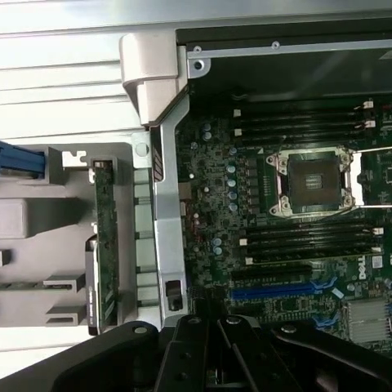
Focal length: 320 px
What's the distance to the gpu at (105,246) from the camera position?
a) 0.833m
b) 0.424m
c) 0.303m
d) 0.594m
c
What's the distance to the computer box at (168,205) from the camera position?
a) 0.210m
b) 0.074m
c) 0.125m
a
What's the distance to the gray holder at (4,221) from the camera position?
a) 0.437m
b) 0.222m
b
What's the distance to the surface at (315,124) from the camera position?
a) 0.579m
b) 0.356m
b
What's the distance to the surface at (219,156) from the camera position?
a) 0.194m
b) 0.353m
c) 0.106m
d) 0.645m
b
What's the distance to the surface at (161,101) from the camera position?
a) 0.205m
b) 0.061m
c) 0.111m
a
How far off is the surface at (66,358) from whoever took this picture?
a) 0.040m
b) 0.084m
b
